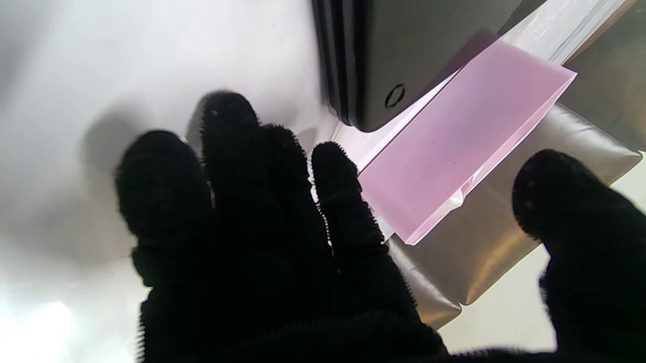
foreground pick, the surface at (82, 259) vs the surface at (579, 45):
surface at (82, 259)
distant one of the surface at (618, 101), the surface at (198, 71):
surface at (618, 101)
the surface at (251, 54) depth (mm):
89
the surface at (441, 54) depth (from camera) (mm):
129
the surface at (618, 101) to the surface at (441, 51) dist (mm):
549
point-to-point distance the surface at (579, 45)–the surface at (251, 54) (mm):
634
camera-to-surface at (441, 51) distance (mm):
126
